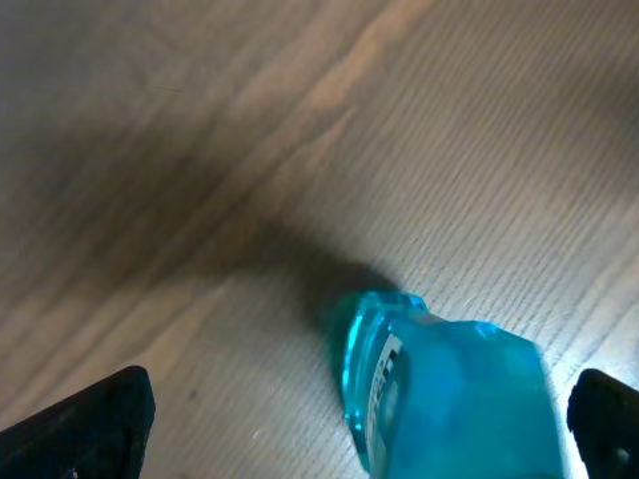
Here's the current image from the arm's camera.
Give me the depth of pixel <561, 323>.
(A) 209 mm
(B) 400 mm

(A)

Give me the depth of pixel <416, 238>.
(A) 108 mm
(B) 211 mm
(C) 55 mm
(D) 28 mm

(B)

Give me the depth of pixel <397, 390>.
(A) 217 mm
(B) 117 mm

(B)

